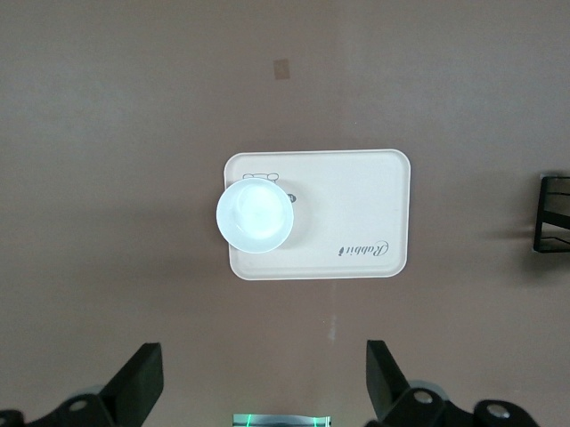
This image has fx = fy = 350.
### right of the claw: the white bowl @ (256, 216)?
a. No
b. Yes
a

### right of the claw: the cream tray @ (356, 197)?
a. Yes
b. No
a

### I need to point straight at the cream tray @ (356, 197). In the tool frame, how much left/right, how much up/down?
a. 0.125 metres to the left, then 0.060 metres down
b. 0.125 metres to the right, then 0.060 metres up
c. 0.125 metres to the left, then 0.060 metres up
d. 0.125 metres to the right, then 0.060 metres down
b

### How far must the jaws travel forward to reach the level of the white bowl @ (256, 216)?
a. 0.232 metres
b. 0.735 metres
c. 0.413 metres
c

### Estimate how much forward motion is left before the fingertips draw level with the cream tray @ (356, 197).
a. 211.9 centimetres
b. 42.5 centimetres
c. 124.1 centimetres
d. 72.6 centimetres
b

